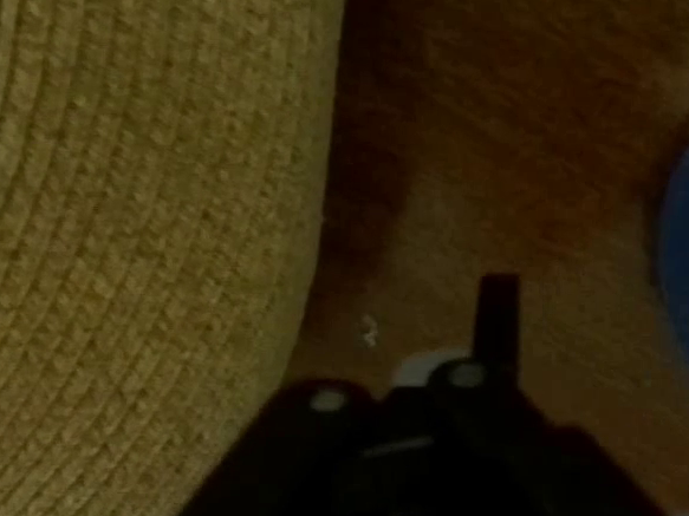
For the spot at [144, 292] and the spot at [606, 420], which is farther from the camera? the spot at [606, 420]
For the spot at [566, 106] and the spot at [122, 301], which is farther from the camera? the spot at [566, 106]
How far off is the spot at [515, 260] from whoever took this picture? about 26.1 cm
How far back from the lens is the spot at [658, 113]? about 23.9 cm
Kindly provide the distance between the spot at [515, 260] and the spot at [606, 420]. about 6.1 cm
